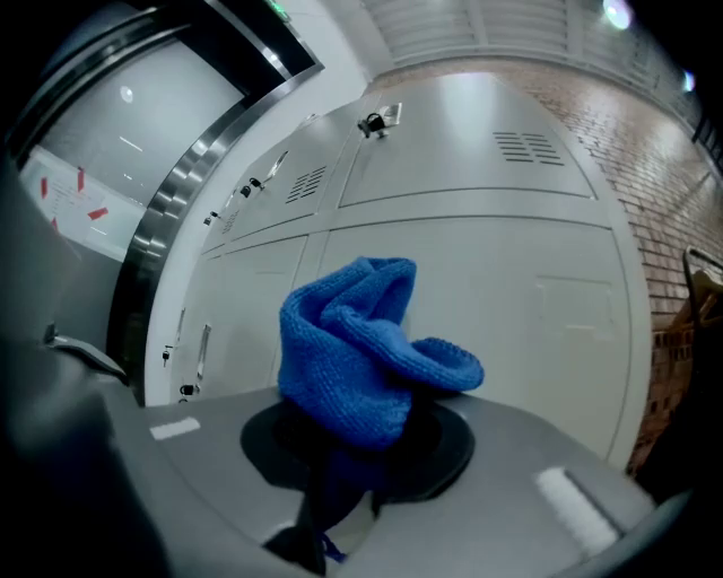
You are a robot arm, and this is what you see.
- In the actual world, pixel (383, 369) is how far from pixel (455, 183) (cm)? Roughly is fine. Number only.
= 16
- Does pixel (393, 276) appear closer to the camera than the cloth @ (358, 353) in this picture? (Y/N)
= N.
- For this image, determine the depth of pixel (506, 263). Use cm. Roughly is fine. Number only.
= 9
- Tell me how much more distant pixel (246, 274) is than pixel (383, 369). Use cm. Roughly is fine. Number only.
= 16
